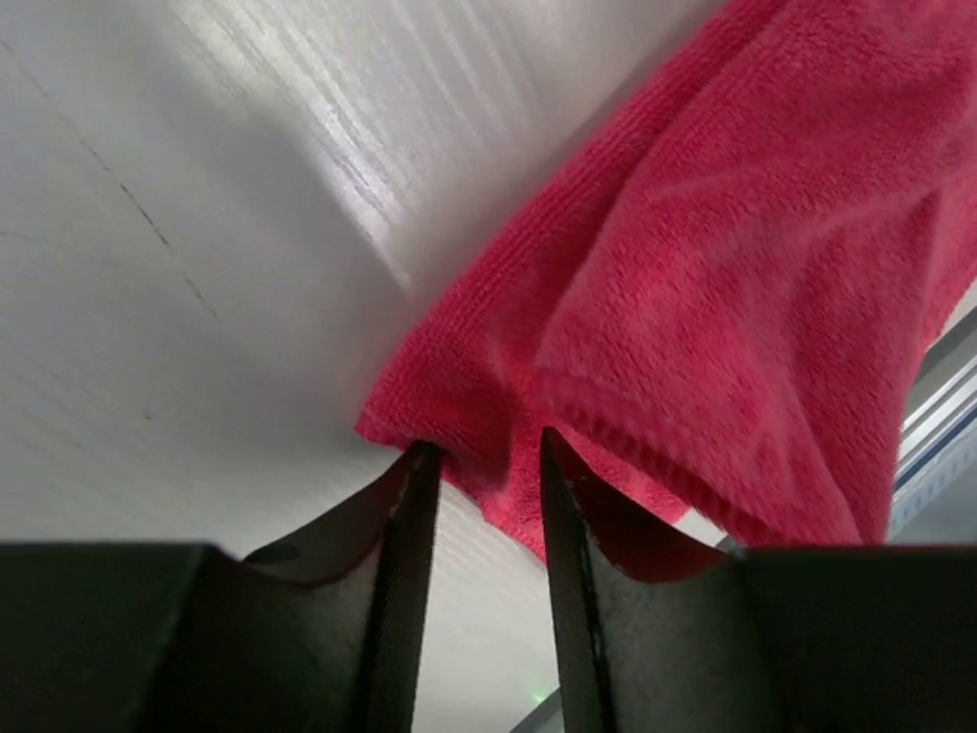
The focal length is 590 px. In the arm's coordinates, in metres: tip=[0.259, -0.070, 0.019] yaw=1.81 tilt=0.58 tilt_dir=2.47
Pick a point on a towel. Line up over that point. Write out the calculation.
Towel: pixel (731, 277)
Where the gripper would land: (479, 422)
Offset right in the picture ≈ 0.060 m
Offset up in the picture ≈ 0.034 m
Picture right, in the arm's axes = (cos(yaw), sin(yaw)) = (cos(1.81), sin(1.81)) = (-0.237, 0.972)
Picture up, in the arm's axes = (-sin(yaw), cos(yaw)) = (-0.972, -0.237)
Move = offset right × picture right + offset up × picture up = 0.060 × (-0.237, 0.972) + 0.034 × (-0.972, -0.237) = (-0.047, 0.050) m
Target = tip + move = (0.259, -0.070) + (-0.047, 0.050) = (0.212, -0.020) m
Distance to move = √((-0.047)² + 0.050²) = 0.069 m
Lined up before moving (within 0.02 m)? 0.069 ≥ 0.02, so no
